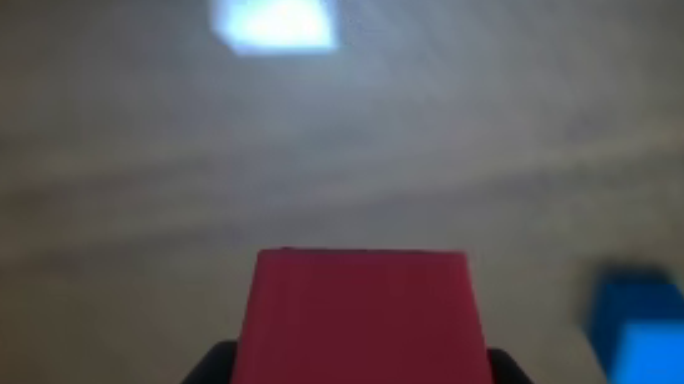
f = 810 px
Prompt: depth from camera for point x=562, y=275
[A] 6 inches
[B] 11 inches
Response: B

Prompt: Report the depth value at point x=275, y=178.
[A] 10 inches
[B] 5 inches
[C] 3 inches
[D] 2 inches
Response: A

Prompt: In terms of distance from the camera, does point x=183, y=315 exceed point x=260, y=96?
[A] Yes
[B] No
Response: A

